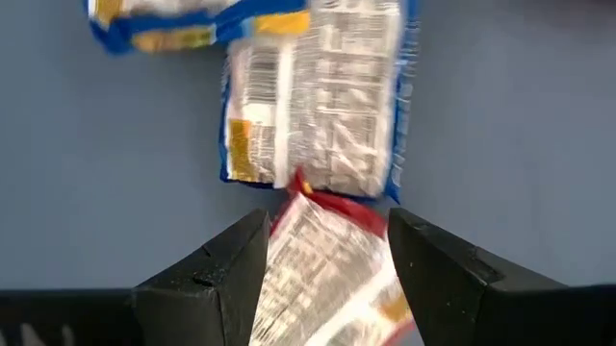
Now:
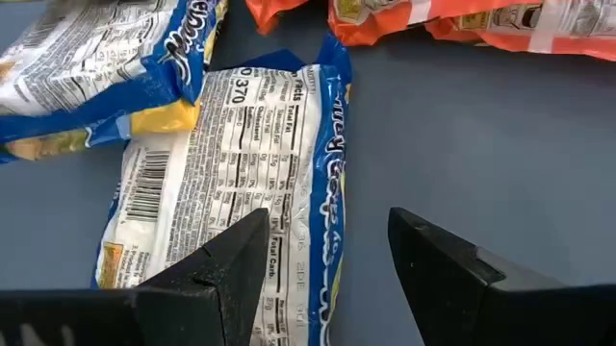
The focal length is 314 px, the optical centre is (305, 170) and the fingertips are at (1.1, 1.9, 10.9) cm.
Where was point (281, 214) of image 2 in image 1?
[373, 100]
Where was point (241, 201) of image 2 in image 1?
[340, 90]
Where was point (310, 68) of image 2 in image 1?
out of view
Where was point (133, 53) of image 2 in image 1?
out of view
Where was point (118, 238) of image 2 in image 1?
[244, 116]
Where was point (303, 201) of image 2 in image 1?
[389, 92]
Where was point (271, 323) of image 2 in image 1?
[367, 170]
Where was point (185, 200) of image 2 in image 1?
[296, 88]
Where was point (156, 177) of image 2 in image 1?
[269, 69]
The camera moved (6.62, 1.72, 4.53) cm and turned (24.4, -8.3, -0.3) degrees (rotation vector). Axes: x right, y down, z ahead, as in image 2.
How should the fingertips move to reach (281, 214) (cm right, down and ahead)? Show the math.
In image 1: (373, 100)
Lens distortion: small
Without the rotation = (373, 100) rotated by (-24.4, 8.3, 0.3) degrees = (423, 236)
Parallax in x = 423 - 281 = 142 px
Pixels from centre = 423 - 305 = 118 px
Depth = (focal length * move right - pixels from centre * move ahead) / parallax = (314 * 6.62 - 118 * 4.53) / 142 = (2078.68 - 534.54) / 142 = 1544.14 / 142 = 10.9 cm
Right of the camera = (x - centre x) * depth / focal length = (281 - 305) * 10.9 / 314 = -0.8 cm
Down from the camera = (y - centre y) * depth / focal length = (214 - 170) * 10.9 / 314 = 1.5 cm
From the fingertips = (right, down, depth) - fingertips = (-0.8, 1.5, 10.9) - (1.1, 1.9, 10.9) = (-1.9, -0.4, 0.0) cm
Between the fingers? yes
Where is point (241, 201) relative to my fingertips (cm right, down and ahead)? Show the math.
In image 1: (340, 90)
Lens distortion: small
Without the rotation = (340, 90) rotated by (-24.4, 8.3, 0.3) degrees = (387, 226)
Parallax in x = 387 - 241 = 146 px
Pixels from centre = 387 - 305 = 82 px
Depth = (focal length * move right - pixels from centre * move ahead) / parallax = (314 * 6.62 - 82 * 4.53) / 146 = (2078.68 - 371.46) / 146 = 1707.22 / 146 = 11.7 cm
Right of the camera = (x - centre x) * depth / focal length = (241 - 305) * 11.7 / 314 = -2.4 cm
Down from the camera = (y - centre y) * depth / focal length = (201 - 170) * 11.7 / 314 = 1.2 cm
From the fingertips = (right, down, depth) - fingertips = (-2.4, 1.2, 11.7) - (1.1, 1.9, 10.9) = (-3.5, -0.7, 0.8) cm
Between the fingers? maybe
